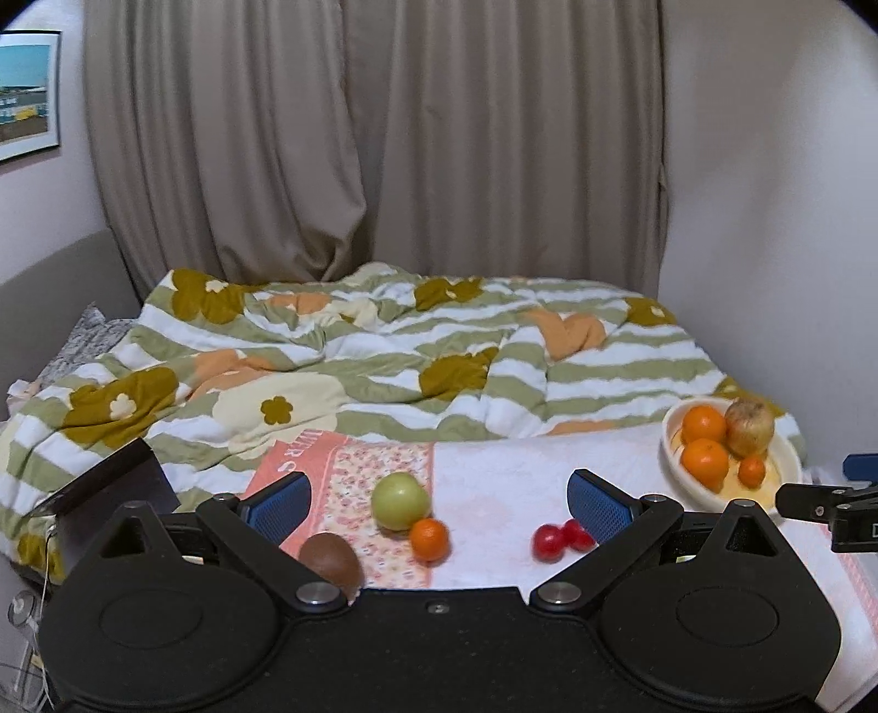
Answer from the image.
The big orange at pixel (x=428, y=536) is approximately 3.3 cm in width.
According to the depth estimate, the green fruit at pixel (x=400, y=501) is 34.3 cm from the camera.
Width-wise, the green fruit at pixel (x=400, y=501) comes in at 5.1 cm.
